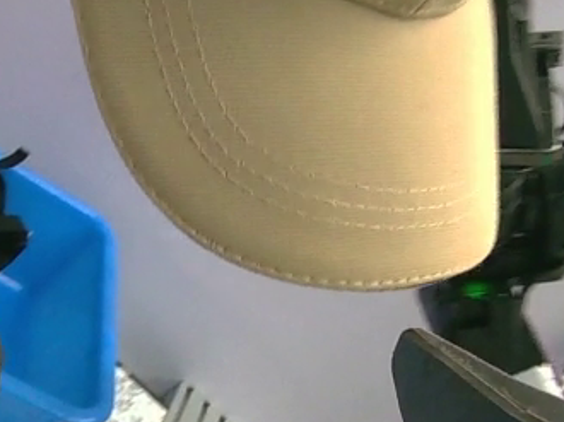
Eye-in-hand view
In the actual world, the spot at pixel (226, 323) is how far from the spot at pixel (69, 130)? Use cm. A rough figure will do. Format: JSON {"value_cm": 31}
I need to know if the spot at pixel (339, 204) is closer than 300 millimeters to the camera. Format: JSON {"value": true}
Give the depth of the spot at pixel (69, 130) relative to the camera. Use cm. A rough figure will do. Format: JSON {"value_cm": 78}
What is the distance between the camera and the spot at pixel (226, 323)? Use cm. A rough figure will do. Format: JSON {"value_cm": 83}
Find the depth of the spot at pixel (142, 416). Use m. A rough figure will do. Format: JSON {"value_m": 0.75}
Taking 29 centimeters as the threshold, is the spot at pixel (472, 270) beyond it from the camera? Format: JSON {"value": true}
